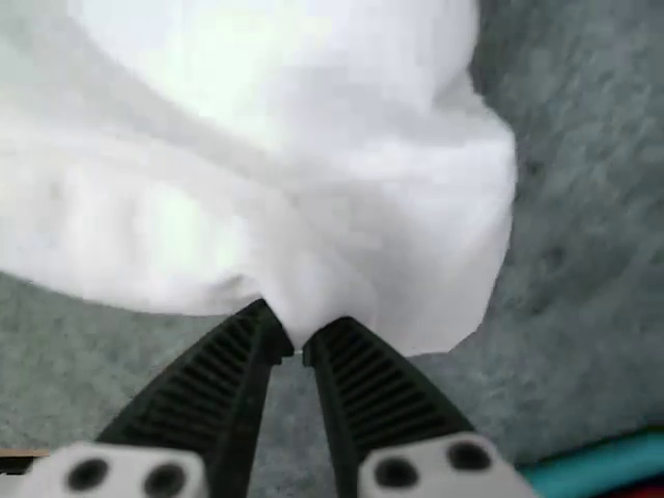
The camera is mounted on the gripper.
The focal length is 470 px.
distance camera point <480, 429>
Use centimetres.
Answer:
Point <480, 429> lies at roughly 19.1 cm from the camera.
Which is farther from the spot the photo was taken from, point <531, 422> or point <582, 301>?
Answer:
Between point <531, 422> and point <582, 301>, the object deeper in the scene is point <531, 422>.
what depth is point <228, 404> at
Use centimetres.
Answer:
From the viewpoint of this photo, point <228, 404> is 9.2 cm away.
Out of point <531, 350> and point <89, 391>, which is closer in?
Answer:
In the depth comparison of point <531, 350> and point <89, 391>, the closer one is point <531, 350>.
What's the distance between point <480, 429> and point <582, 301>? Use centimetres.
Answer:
Going straight from point <480, 429> to point <582, 301> covers 7.1 cm.
